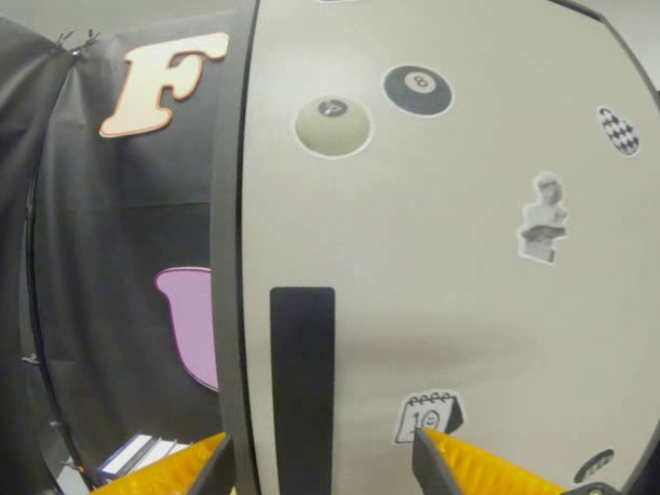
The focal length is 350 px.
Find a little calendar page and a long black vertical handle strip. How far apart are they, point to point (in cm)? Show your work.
Little calendar page: pixel (429, 416), depth: about 20.1 cm
Long black vertical handle strip: pixel (302, 395), depth: about 19.9 cm
Offset across the image: about 8.0 cm
Depth offset = 20.1 - 19.9 = 0.2 cm
Distance = sqrt(offset across the image^2 + depth offset^2) = sqrt(8.0^2 + 0.2^2) = 8.0 cm
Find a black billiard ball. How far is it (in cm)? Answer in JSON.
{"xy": [418, 89], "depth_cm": 17.8}
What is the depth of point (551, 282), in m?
0.192
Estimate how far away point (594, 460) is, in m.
0.211
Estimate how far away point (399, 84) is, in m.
0.178
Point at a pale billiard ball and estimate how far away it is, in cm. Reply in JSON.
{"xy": [333, 126], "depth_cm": 18.3}
